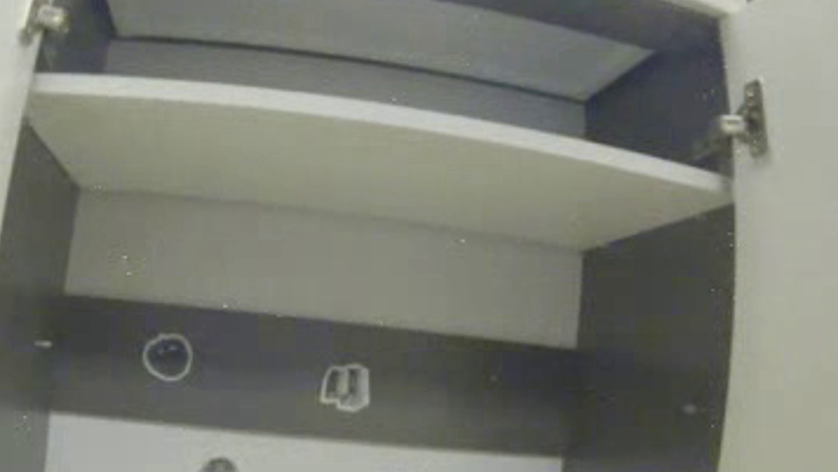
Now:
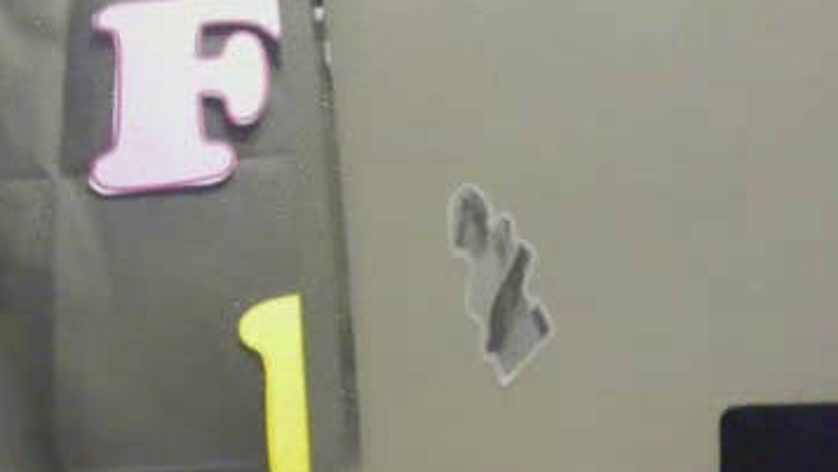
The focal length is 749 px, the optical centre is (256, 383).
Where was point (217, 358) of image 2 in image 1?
out of view
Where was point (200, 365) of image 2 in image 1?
out of view
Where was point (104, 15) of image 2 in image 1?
out of view
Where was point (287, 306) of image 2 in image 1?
hidden
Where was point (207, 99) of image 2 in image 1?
out of view
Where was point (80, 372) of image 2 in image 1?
out of view
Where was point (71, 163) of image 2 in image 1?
out of view
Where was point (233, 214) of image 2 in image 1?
out of view
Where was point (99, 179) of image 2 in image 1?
out of view
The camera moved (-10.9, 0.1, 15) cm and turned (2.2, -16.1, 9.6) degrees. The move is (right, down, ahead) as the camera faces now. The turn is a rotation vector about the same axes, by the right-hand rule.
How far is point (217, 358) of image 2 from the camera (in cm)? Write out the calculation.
Match in image 1: out of view, so can't triangulate
Depth by eye ≈ 85.6 cm
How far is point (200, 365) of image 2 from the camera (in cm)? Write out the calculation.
Match in image 1: out of view, so can't triangulate
Depth by eye ≈ 85.6 cm
